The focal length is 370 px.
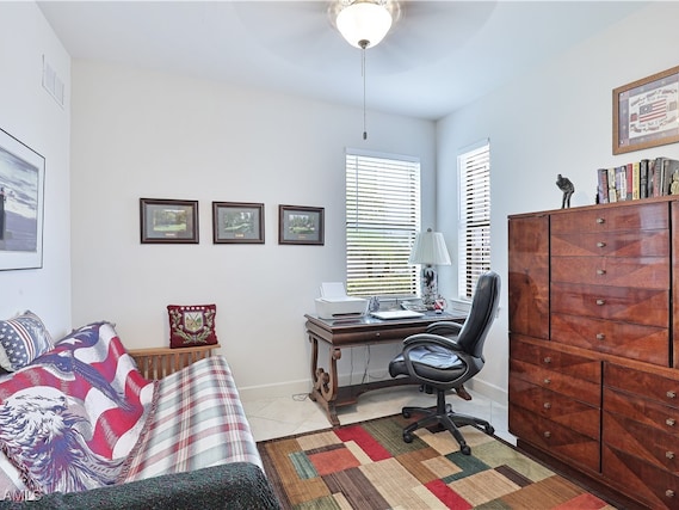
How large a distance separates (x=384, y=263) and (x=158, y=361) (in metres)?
2.25

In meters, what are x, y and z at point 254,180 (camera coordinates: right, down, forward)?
(-0.76, -0.66, 3.29)

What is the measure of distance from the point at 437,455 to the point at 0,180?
2.80 m

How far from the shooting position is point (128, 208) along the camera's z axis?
9.58ft

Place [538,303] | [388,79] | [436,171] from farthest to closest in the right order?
[436,171]
[388,79]
[538,303]

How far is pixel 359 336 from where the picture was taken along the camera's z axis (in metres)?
2.91

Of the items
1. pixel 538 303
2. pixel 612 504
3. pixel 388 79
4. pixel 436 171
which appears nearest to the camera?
pixel 612 504

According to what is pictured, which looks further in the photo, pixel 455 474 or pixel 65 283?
pixel 65 283

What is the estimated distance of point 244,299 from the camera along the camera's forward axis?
10.6 feet

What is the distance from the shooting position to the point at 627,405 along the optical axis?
1845 millimetres

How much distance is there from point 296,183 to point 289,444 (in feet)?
7.15

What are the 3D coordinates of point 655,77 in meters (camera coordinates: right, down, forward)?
(1.87, -1.05, 2.16)

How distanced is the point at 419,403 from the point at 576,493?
140 centimetres

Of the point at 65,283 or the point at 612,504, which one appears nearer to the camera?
the point at 612,504

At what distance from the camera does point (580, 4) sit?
2164 mm

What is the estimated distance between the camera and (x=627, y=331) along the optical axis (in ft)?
6.14

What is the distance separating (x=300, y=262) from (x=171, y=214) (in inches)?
46.1

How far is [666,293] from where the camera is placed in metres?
1.72

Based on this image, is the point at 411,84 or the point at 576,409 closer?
the point at 576,409

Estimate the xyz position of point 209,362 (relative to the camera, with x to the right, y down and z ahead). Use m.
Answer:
(-0.89, 0.73, 2.51)

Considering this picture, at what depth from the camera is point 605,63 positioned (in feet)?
8.00

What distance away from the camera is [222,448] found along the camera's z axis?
4.79 ft

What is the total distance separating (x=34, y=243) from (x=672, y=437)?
3.35 meters
